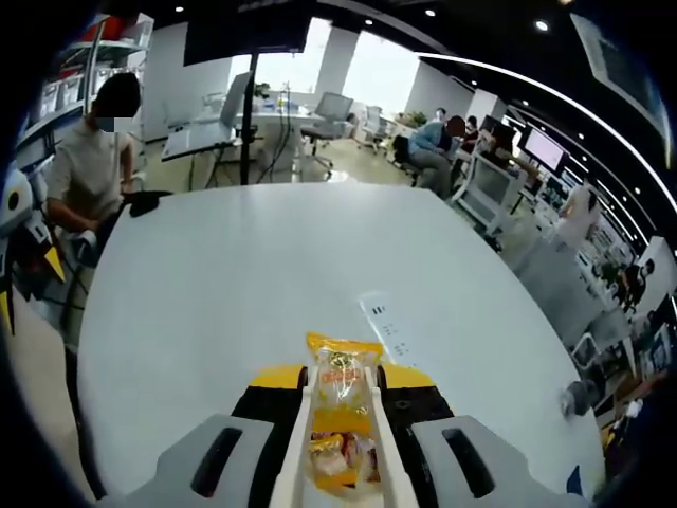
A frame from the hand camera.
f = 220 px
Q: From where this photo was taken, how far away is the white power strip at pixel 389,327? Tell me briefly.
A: The depth is 37.7cm.
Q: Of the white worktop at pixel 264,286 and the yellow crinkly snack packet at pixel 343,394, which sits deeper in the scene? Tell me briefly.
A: The white worktop is the farther one.
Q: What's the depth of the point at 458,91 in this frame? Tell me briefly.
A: Approximately 409.1cm.
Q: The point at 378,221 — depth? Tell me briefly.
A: I'd estimate 61.7cm.
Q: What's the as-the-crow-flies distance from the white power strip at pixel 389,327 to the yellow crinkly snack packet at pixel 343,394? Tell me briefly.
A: That's roughly 28.3cm.
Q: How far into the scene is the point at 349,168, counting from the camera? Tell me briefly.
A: The point at 349,168 sits about 295.3cm away.
